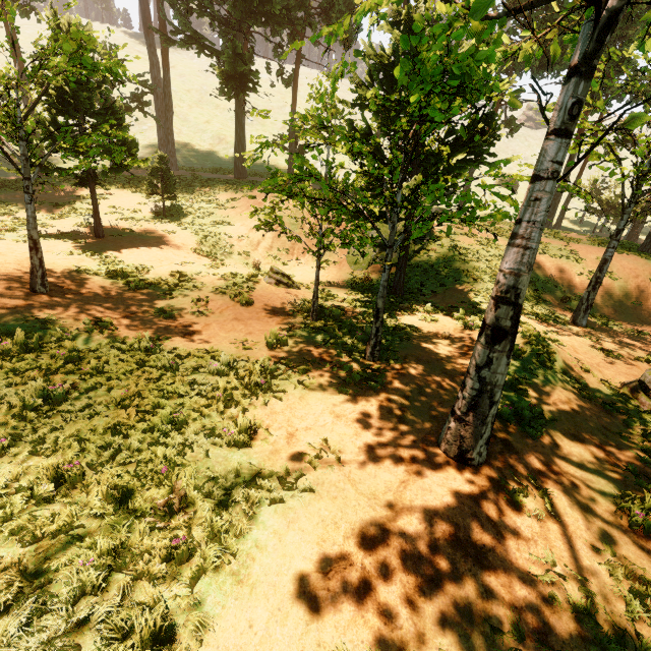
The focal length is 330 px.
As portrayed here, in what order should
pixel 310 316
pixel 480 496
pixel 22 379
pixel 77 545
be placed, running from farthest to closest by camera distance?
pixel 310 316
pixel 22 379
pixel 480 496
pixel 77 545

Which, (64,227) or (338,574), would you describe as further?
(64,227)

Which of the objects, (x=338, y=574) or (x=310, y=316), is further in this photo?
(x=310, y=316)

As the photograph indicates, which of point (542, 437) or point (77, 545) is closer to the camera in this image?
point (77, 545)

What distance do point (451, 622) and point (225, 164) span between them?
139 ft

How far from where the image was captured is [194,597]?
3.34 meters

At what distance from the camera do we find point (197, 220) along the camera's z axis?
20391mm

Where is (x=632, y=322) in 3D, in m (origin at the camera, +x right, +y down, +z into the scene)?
(16.49, -0.14, 17.50)

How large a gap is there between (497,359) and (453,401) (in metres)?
2.74

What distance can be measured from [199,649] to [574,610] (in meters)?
4.28

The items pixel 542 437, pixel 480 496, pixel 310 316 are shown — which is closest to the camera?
pixel 480 496

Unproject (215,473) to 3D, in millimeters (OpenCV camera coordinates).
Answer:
(-1611, 2160, 4750)

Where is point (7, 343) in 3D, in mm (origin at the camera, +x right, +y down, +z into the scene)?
(-6813, 382, 6977)

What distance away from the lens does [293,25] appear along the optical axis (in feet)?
83.3

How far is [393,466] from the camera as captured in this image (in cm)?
554

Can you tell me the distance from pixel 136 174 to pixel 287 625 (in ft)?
111

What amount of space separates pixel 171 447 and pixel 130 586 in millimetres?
2125

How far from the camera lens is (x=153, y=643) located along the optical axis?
2.87m

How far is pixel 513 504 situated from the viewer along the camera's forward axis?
205 inches

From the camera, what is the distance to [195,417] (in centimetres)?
618

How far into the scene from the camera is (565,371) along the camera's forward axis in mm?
9789

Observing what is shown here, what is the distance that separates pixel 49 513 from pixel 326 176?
84.3ft

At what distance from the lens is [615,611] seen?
4.03m
